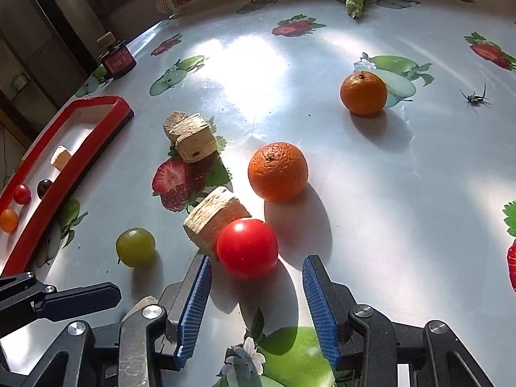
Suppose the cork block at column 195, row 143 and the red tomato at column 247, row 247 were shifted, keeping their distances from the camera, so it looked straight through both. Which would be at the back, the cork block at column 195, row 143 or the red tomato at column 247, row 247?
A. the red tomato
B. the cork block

B

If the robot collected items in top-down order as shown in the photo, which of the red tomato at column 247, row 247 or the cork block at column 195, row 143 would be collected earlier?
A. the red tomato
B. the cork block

B

